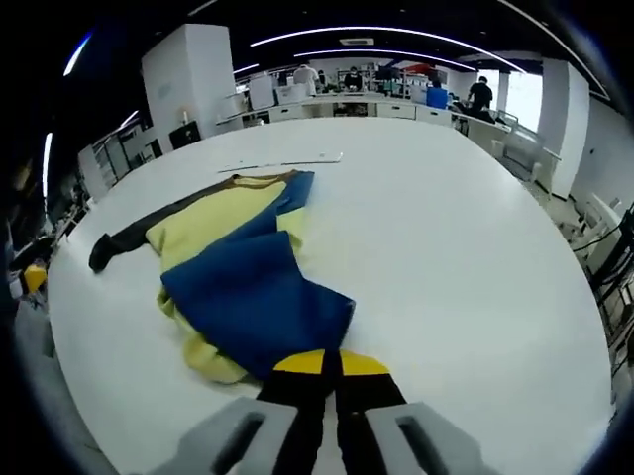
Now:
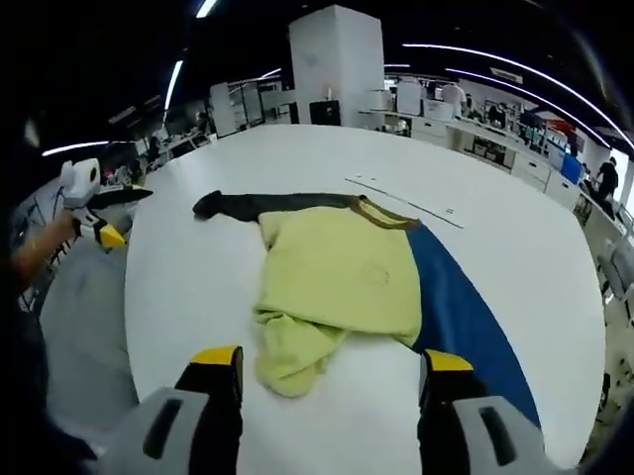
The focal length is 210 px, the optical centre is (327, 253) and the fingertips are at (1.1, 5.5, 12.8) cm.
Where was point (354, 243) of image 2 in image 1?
[237, 209]
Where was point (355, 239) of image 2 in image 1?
[237, 206]
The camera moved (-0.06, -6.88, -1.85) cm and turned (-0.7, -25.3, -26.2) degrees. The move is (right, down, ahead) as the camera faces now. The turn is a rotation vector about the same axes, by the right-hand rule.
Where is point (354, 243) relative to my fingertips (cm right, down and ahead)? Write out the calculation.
Match in image 1: (237, 209)
Lens distortion: too large to triangulate
Depth by eye ≈ 29.1 cm
Right of the camera = (x - centre x) × depth / focal length = (354 - 327) × 29.1 / 210 = 3.7 cm
Down from the camera = (y - centre y) × depth / focal length = (243 - 253) × 29.1 / 210 = -1.4 cm
From the fingertips = (right, down, depth) - fingertips = (3.7, -1.4, 29.1) - (1.1, 5.5, 12.8) = (2.6, -6.9, 16.3) cm
Between the fingers? no
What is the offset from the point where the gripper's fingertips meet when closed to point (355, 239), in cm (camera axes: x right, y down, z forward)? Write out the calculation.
Match in image 1: (237, 206)
Lens distortion: too large to triangulate
Depth by eye ≈ 29.5 cm
Right of the camera = (x - centre x) × depth / focal length = (355 - 327) × 29.5 / 210 = 3.9 cm
Down from the camera = (y - centre y) × depth / focal length = (239 - 253) × 29.5 / 210 = -2.0 cm
From the fingertips = (right, down, depth) - fingertips = (3.9, -2.0, 29.5) - (1.1, 5.5, 12.8) = (2.8, -7.5, 16.7) cm
Between the fingers? no
